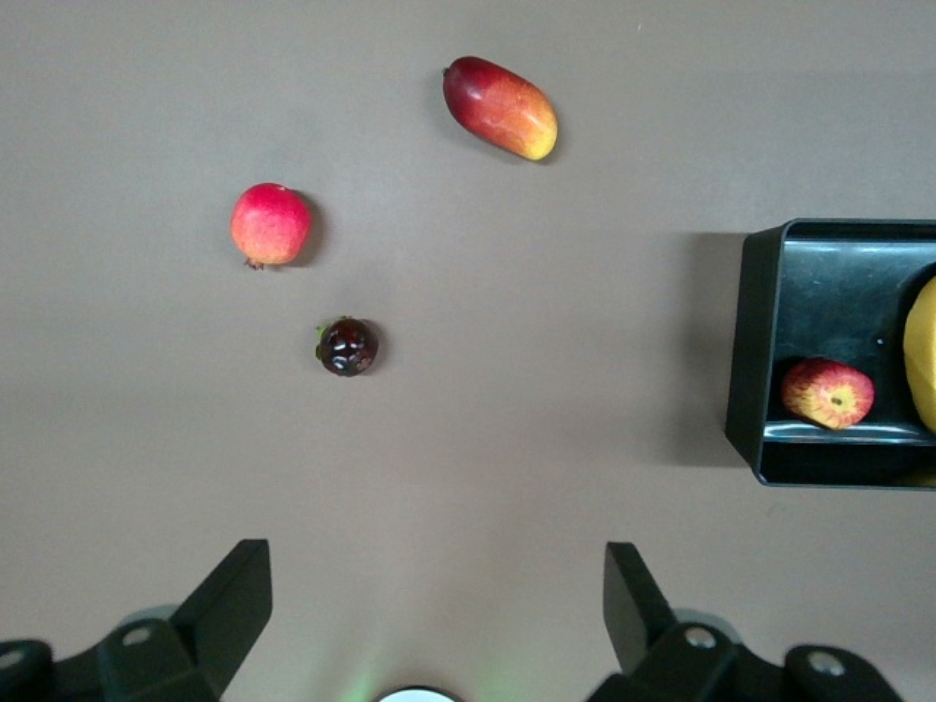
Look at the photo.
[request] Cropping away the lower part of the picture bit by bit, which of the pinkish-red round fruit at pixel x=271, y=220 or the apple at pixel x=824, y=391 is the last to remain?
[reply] the pinkish-red round fruit
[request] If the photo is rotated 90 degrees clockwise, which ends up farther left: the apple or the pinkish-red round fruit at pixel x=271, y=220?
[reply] the apple
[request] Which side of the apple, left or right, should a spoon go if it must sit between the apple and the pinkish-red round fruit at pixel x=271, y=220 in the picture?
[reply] left
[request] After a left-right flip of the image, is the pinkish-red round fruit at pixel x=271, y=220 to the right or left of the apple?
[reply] right
